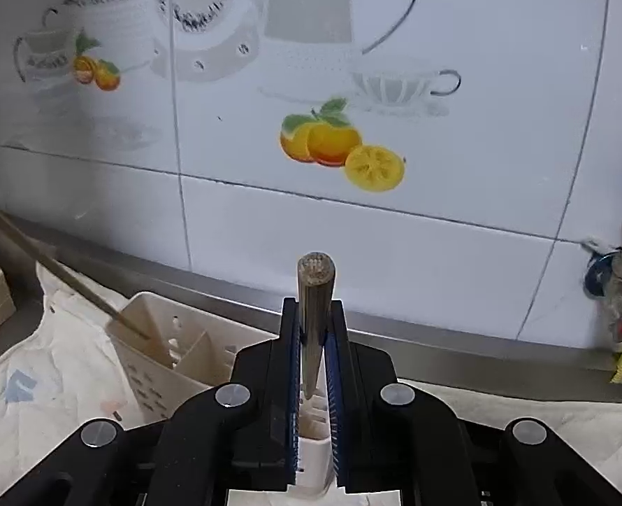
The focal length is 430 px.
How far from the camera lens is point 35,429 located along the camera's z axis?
0.365m

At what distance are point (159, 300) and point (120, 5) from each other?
0.862ft

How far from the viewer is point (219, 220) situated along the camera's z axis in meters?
0.395

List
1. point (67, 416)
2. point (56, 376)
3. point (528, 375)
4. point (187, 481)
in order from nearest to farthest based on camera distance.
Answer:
point (187, 481) < point (528, 375) < point (67, 416) < point (56, 376)

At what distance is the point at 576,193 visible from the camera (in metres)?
0.281

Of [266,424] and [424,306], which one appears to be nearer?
[266,424]

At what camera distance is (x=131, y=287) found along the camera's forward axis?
44.0 centimetres

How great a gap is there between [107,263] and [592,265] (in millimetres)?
478

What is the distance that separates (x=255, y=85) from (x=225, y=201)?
11.2 cm

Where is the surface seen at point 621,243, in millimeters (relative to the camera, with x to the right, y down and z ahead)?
(255, 0, 287)

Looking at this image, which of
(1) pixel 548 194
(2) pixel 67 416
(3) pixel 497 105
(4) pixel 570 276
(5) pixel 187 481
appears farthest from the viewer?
(2) pixel 67 416

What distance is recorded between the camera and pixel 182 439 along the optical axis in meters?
0.066

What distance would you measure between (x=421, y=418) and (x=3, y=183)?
623 millimetres

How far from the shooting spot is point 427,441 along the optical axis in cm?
6.6

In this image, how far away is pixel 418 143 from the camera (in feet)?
0.990

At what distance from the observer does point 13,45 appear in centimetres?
35.9

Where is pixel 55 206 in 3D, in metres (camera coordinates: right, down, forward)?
(-0.318, -0.050, 0.468)

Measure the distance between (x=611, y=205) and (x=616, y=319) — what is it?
0.294 feet

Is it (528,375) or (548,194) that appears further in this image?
(528,375)

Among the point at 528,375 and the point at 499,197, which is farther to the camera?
the point at 528,375

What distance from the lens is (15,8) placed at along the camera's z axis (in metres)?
0.333

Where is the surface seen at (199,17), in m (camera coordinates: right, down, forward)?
(-0.089, -0.184, 0.295)

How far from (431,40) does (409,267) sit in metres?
0.186
